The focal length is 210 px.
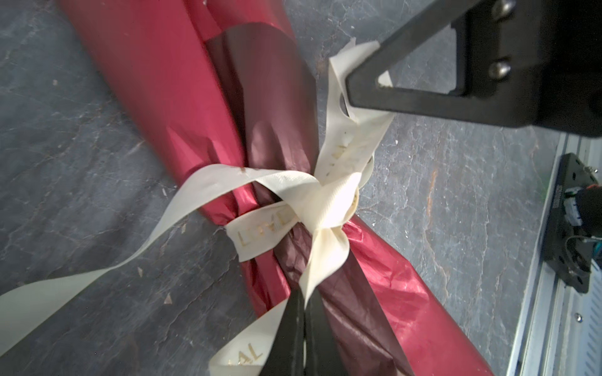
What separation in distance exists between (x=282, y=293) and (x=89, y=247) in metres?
0.122

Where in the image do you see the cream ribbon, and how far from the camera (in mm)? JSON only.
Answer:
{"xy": [260, 224], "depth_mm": 121}

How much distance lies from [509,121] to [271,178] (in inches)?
4.42

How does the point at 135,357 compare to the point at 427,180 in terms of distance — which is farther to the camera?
the point at 427,180

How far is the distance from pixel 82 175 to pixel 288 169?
137mm

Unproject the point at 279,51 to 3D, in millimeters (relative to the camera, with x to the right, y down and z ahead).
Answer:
(-15, -68, 118)

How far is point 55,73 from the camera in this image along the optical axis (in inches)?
5.70

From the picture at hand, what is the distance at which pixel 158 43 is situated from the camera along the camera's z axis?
4.44 inches

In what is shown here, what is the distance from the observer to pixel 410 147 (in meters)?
0.237

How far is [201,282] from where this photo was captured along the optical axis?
0.143 meters

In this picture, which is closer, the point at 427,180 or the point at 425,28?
the point at 425,28

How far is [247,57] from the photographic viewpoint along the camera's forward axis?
0.116 meters

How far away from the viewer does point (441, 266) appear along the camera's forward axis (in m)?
0.211

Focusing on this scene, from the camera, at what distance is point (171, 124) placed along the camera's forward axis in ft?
0.373

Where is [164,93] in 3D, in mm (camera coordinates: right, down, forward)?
(-76, -44, 113)

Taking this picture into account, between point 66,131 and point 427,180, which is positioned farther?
point 427,180

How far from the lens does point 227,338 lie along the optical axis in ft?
0.461

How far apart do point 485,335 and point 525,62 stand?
242mm
